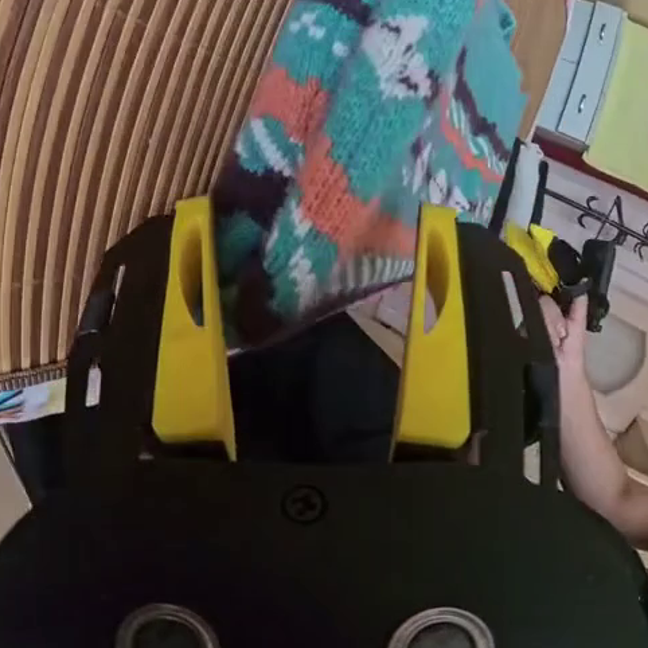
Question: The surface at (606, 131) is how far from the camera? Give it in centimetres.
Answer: 171.1 cm

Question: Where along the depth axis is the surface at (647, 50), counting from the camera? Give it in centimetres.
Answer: 139.9 cm

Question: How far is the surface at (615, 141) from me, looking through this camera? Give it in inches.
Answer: 67.4 in

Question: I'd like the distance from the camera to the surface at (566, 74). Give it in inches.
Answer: 65.5 in

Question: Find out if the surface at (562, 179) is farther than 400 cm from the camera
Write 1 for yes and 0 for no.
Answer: 0

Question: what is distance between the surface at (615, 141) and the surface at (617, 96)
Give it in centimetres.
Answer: 29.7 cm

